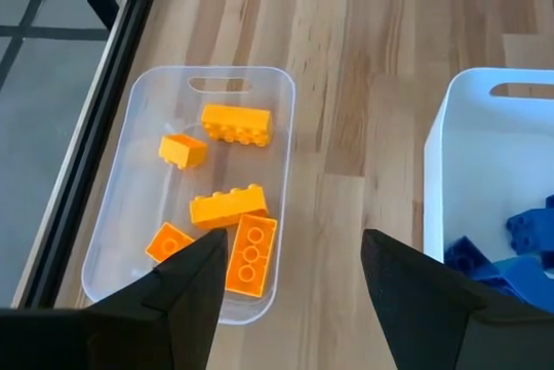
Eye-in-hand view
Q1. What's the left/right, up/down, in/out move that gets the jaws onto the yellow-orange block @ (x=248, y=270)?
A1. Left: 28 mm, down: 104 mm and forward: 140 mm.

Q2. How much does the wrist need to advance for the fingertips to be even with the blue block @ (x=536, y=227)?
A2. 126 mm.

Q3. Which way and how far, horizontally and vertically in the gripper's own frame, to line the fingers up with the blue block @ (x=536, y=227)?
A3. Right: 189 mm and down: 56 mm.

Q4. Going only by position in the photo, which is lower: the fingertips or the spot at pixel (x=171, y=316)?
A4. The spot at pixel (x=171, y=316).

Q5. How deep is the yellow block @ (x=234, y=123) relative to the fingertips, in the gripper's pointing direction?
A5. 217 mm.

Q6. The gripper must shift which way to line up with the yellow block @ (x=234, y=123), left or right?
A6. Left.

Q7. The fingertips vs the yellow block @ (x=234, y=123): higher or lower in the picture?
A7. Lower.

